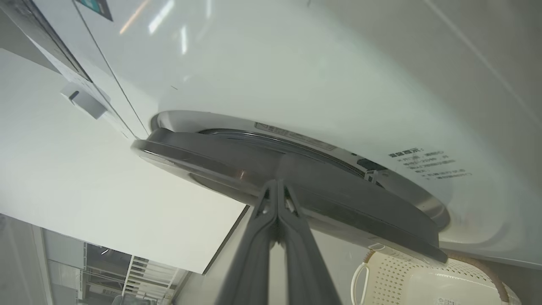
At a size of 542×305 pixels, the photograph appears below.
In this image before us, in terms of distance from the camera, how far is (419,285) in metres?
0.461

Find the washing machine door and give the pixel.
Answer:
(211, 159)

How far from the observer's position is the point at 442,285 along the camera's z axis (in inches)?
18.04

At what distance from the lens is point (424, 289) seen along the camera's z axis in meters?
0.461
